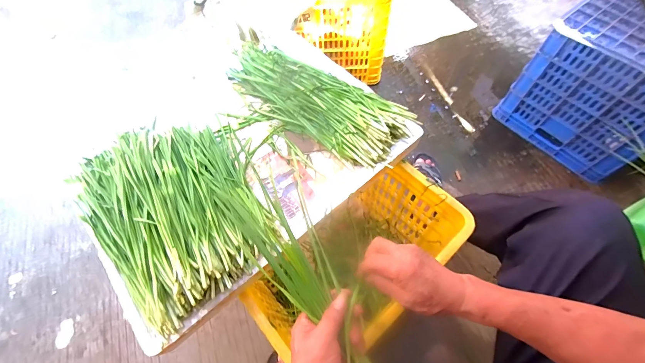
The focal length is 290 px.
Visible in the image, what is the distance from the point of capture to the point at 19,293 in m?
0.865

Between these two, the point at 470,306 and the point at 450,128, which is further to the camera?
the point at 450,128

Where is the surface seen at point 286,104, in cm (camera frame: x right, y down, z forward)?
(-7.6, -16.3, 61.6)

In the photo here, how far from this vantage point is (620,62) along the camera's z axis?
27.74 inches

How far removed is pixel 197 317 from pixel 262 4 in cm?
128.0

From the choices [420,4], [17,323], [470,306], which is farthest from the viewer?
[420,4]

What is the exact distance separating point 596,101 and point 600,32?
17.5cm

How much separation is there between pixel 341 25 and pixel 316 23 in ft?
0.275

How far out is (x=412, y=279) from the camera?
365 mm

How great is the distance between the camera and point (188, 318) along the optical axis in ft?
1.411

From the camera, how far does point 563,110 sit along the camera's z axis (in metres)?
0.882

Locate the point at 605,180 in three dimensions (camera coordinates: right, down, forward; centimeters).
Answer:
(87.3, -0.3, 89.6)

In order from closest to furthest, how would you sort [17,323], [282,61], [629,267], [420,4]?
1. [629,267]
2. [282,61]
3. [17,323]
4. [420,4]

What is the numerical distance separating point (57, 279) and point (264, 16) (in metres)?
1.234

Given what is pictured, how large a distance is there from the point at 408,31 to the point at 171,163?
190.0cm

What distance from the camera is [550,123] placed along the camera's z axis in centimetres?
93.5

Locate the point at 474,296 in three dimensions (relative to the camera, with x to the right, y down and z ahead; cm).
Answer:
(18.7, 14.2, 35.9)

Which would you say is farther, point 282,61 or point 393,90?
point 393,90

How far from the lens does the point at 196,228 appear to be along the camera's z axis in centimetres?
43.8

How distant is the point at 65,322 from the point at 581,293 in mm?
1187

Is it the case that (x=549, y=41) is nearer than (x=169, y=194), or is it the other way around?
(x=169, y=194)

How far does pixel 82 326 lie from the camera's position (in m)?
0.815

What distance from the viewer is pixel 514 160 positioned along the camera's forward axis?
3.221 ft
